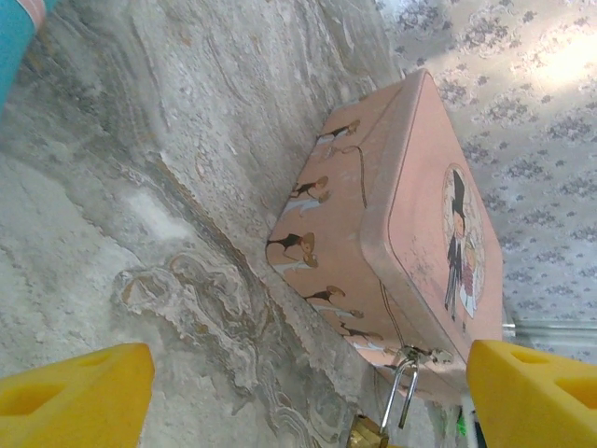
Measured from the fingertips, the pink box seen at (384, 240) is 106 mm away.
